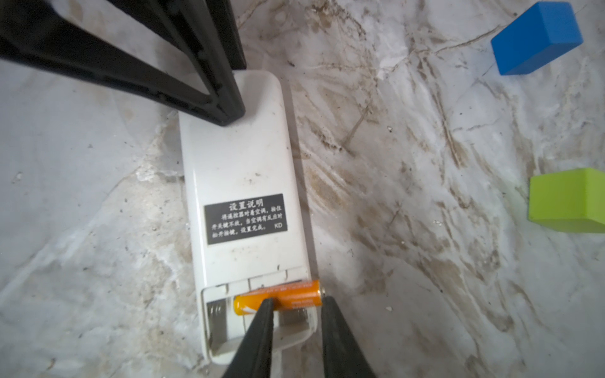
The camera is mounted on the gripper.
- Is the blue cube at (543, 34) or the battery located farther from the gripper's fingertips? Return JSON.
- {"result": "blue cube"}
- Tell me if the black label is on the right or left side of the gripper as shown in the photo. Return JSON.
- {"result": "left"}
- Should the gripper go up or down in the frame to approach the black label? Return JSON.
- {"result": "up"}
